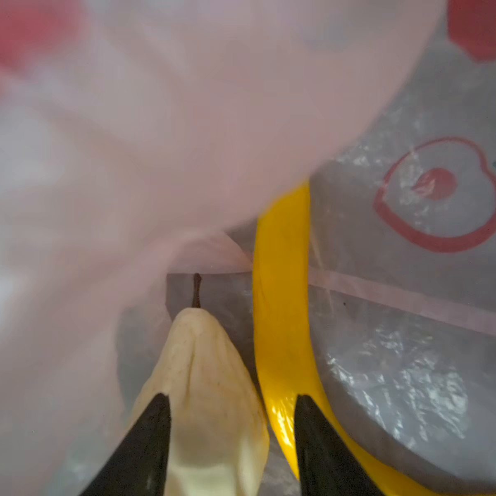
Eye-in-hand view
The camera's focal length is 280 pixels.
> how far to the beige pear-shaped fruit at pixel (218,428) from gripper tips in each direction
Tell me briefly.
0.7 cm left, 1.6 cm down and 0.3 cm forward to get there.
